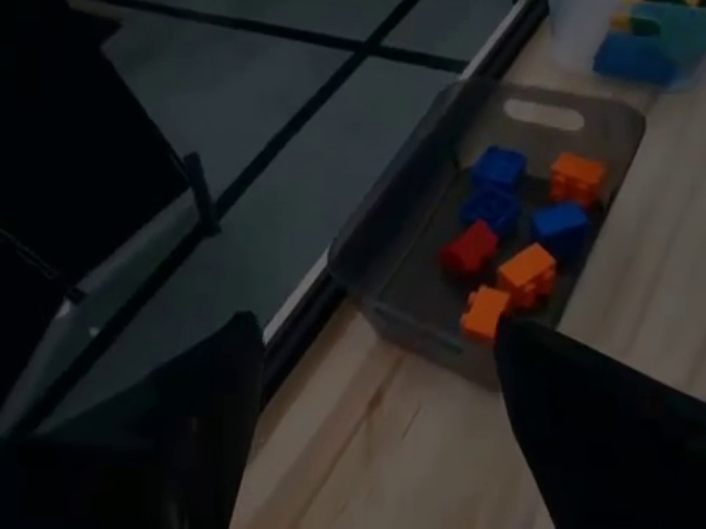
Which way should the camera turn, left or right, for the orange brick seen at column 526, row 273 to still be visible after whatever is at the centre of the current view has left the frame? Right
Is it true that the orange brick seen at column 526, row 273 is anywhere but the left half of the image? Yes
